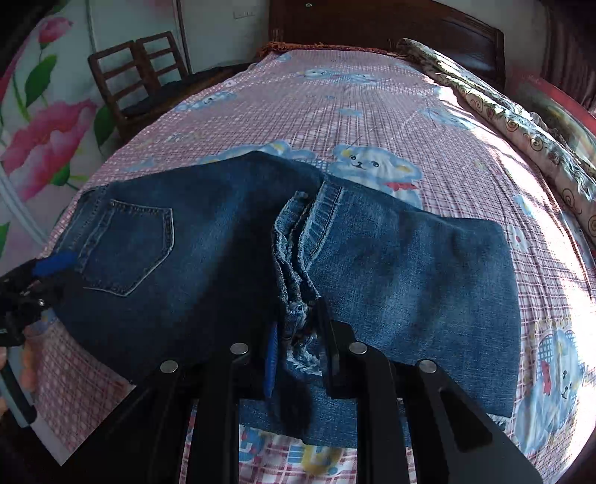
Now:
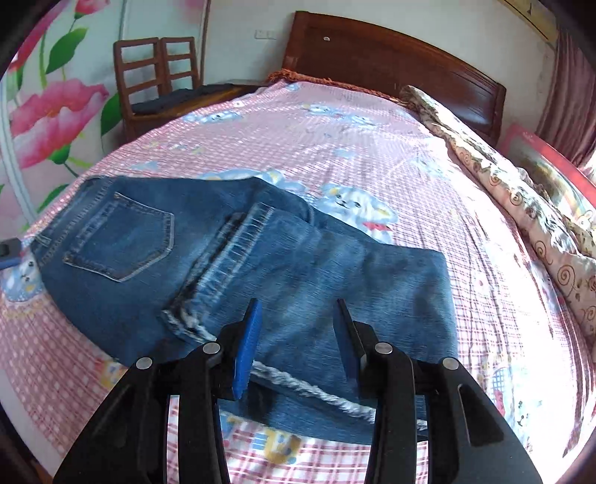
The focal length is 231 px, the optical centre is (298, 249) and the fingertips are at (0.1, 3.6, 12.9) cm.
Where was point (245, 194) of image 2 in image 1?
[246, 170]
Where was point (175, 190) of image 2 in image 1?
[171, 183]
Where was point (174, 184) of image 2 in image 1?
[169, 176]
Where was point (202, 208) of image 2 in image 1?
[200, 195]
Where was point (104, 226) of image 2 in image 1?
[104, 238]
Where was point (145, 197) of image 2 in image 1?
[141, 197]
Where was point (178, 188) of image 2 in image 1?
[174, 179]
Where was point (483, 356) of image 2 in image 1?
[529, 324]
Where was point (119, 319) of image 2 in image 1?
[130, 338]
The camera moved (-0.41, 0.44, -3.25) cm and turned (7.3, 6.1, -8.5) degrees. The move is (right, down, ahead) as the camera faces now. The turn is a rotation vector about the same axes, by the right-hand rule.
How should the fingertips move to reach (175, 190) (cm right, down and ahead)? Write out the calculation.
Same point in image 1: (171, 183)
Lens distortion: significant, but it mostly cancels in the depth
Without the rotation = (171, 183) rotated by (-7.3, -6.1, 8.5) degrees = (152, 190)
Shift in x = 152 − 175 = -23 px
Pixels from centre = 152 − 298 = -146 px
Depth = (focal length × move right − pixels from centre × move ahead) ÷ shift = (231 × (-0.41) − (-146) × (-3.25)) ÷ (-23) = (-94.71 − 474.5) ÷ (-23) = -569.21 ÷ (-23) = 24.7 cm
Right of the camera ≈ -15.1 cm
Down from the camera ≈ -7.2 cm
From the fingertips = (right, down, depth) − fingertips = (-15.1, -7.2, 24.7) − (0.1, 3.6, 12.9) = (-15.2, -10.8, 11.8) cm
If I closed now, would that point be between the fingertips? no
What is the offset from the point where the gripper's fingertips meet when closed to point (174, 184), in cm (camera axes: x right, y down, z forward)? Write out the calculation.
Same point in image 1: (169, 176)
Lens distortion: significant, but it mostly cancels in the depth
Without the rotation = (169, 176) rotated by (-7.3, -6.1, 8.5) degrees = (151, 183)
Shift in x = 151 − 174 = -23 px
Pixels from centre = 151 − 298 = -147 px
Depth = (focal length × move right − pixels from centre × move ahead) ÷ shift = (231 × (-0.41) − (-147) × (-3.25)) ÷ (-23) = (-94.71 − 477.75) ÷ (-23) = -572.46 ÷ (-23) = 24.9 cm
Right of the camera ≈ -15.3 cm
Down from the camera ≈ -8.1 cm
From the fingertips = (right, down, depth) − fingertips = (-15.3, -8.1, 24.9) − (0.1, 3.6, 12.9) = (-15.4, -11.7, 12.0) cm
If I closed now, would that point be between the fingertips? no
